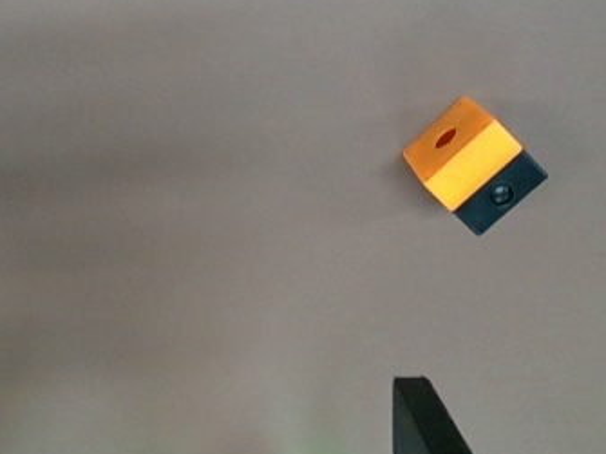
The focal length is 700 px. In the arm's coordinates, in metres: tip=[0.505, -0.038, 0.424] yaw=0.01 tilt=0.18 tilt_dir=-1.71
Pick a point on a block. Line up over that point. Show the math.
Block: pixel (469, 160)
Where the gripper would land: (228, 57)
Error right in the picture ≈ 0.179 m
Error up in the picture ≈ -0.067 m
Picture right, in the arm's axes = (cos(yaw), sin(yaw)) = (cos(0.01), sin(0.01)) = (1.000, 0.010)
Picture up, in the arm's axes = (-sin(yaw), cos(yaw)) = (-0.010, 1.000)
Move = error right · picture right + error up · picture up = 0.179 · (1.000, 0.010) + (-0.067) · (-0.010, 1.000) = (0.180, -0.065) m
New position = tip + move = (0.505, -0.038) + (0.180, -0.065) = (0.685, -0.103) m
Length of the move = √(0.180² + (-0.065)²) = 0.191 m
Lined up to begin with (within 0.02 m)? 0.191 ≥ 0.02, so no
